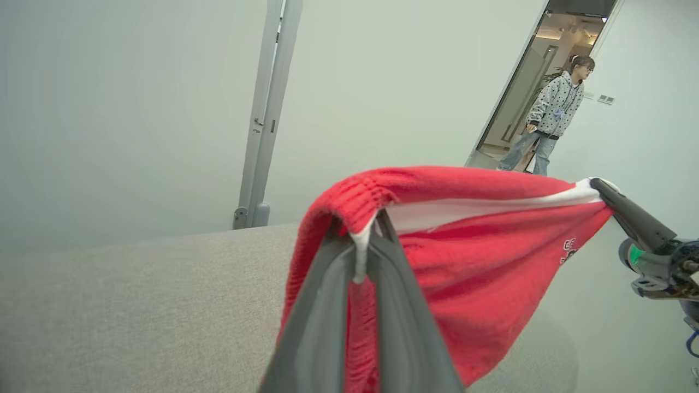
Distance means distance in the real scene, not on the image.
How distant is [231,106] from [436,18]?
2.194 ft

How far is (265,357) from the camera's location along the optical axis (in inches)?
11.63

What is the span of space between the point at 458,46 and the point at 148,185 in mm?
1028

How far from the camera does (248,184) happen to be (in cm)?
75.4

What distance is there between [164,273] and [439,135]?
1021 millimetres

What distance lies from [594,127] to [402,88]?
339.6 cm

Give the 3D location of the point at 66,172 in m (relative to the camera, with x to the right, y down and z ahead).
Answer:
(-0.575, -0.030, 0.512)

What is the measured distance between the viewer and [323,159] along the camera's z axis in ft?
2.827

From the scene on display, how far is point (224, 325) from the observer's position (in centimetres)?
31.5

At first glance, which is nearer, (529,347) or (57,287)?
(57,287)

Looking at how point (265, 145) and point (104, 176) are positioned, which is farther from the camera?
point (265, 145)

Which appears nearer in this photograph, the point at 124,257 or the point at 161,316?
the point at 161,316

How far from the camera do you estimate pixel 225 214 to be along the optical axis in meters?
0.758

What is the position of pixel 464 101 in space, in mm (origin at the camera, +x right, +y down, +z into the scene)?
(464, -348, 1075)

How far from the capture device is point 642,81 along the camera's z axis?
8.618 feet

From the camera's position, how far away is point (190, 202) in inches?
26.92

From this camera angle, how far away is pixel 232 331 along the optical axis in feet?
1.022
